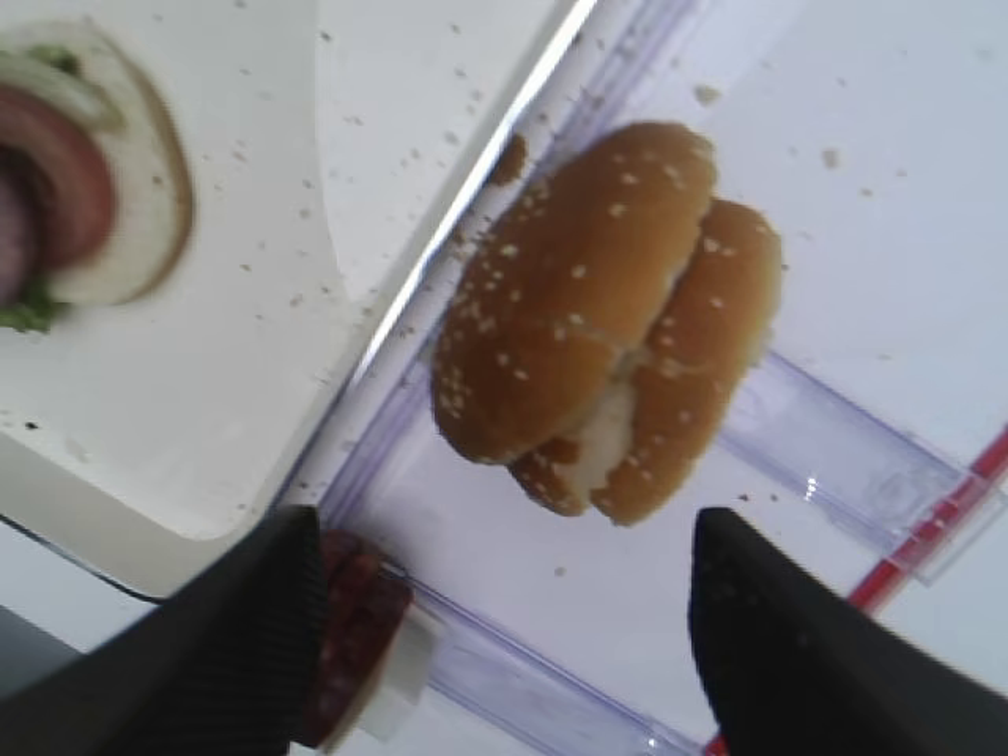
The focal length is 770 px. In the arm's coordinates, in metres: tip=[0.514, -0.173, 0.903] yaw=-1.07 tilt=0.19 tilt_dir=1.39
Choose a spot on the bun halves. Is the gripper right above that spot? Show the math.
Bun halves: pixel (607, 323)
Spot straight below the gripper: (536, 458)
Gap right in the image ≈ 0.014 m
Gap up in the image ≈ 0.031 m
Image right, in the arm's axes = (cos(yaw), sin(yaw)) = (cos(-1.07), sin(-1.07)) = (0.480, -0.877)
Image up, in the arm's axes = (-sin(yaw), cos(yaw)) = (0.877, 0.480)
Move = gap right × image right + gap up × image up = 0.014 × (0.480, -0.877) + 0.031 × (0.877, 0.480) = (0.034, 0.003) m
Target = tip + move = (0.514, -0.173) + (0.034, 0.003) = (0.548, -0.170) m
Length of the move = √(0.034² + 0.003²) = 0.034 m
Lined up (within 0.02 m)? 0.034 ≥ 0.02, so no
